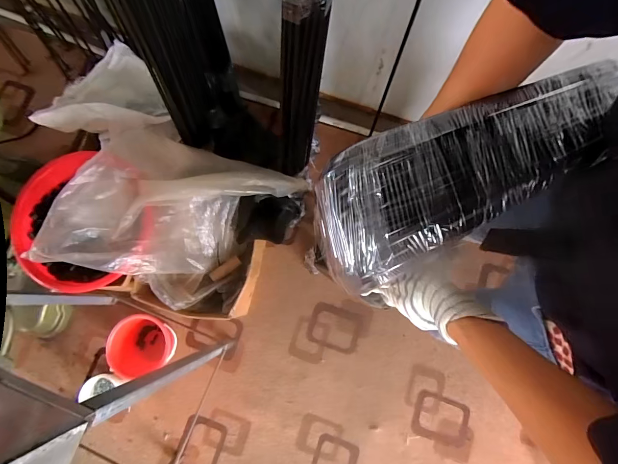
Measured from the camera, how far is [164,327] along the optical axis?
43.00 inches

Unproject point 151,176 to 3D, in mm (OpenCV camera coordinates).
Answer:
(-435, -154, 925)

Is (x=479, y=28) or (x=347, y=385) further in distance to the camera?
(x=347, y=385)

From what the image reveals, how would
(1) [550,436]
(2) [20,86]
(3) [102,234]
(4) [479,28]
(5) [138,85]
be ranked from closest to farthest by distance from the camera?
(1) [550,436] < (4) [479,28] < (3) [102,234] < (5) [138,85] < (2) [20,86]

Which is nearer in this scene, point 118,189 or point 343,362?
point 118,189

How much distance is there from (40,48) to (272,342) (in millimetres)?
1483

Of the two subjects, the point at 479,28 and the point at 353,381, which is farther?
the point at 353,381

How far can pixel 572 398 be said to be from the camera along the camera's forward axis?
0.25 meters

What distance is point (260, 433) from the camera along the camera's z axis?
42.60 inches

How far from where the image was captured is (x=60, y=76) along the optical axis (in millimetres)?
1415

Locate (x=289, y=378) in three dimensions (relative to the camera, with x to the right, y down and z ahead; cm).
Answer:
(-6.5, 49.0, 112.3)

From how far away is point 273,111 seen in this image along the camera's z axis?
1311 millimetres

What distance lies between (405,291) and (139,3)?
0.69 m

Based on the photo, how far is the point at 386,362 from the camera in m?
1.12

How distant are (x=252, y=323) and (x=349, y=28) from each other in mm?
948

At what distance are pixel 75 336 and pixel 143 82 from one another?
0.88m

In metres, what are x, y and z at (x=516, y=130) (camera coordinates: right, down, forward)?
(0.191, -0.093, 0.310)

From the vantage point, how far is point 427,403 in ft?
3.58

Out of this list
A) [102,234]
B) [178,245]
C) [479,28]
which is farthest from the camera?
[178,245]

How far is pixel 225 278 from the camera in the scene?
3.405ft

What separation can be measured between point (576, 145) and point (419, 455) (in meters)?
1.10

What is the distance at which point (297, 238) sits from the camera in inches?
46.07

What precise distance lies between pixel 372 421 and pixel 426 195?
1009 mm
